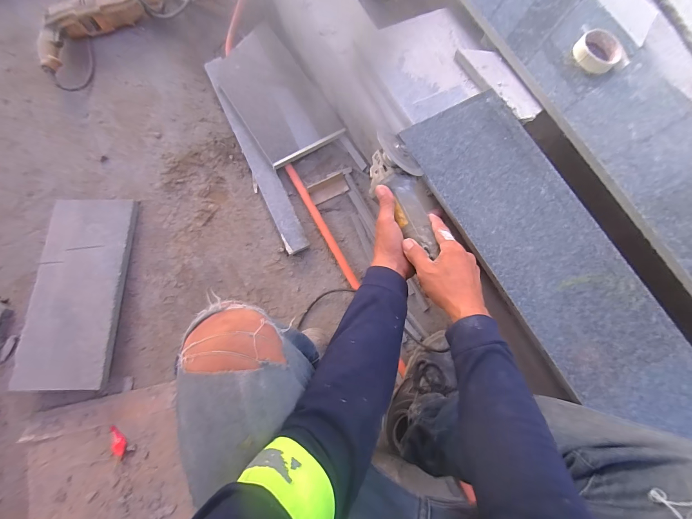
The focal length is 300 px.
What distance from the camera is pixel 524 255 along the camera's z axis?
50.5cm

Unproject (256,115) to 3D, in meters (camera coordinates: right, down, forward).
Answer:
(-0.238, -0.384, 0.806)

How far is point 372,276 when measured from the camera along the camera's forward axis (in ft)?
1.522

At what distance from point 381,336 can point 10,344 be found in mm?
889

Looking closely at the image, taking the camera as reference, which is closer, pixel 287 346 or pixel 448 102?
pixel 287 346

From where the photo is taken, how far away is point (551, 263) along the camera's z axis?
507mm

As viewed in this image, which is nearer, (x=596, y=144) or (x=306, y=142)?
(x=596, y=144)

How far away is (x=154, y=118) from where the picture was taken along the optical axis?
0.836m

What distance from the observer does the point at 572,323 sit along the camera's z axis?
48.0 centimetres

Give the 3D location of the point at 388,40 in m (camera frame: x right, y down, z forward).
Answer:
(0.090, -0.458, 0.636)

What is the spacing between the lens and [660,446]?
328 mm

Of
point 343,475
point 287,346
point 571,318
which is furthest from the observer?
point 571,318

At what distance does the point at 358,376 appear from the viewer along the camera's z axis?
348 mm

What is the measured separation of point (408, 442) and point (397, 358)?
23.1cm

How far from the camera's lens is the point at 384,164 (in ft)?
1.719

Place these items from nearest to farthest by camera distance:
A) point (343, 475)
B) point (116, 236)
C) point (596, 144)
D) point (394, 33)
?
point (343, 475) → point (596, 144) → point (394, 33) → point (116, 236)

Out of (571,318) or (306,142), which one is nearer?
(571,318)

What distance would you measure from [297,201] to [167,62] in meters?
0.585

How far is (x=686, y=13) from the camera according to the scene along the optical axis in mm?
729

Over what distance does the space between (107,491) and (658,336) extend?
1.089 meters

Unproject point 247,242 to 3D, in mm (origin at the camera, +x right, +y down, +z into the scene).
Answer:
(-251, -42, 769)

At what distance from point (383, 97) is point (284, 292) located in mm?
483

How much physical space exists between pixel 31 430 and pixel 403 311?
0.857 metres
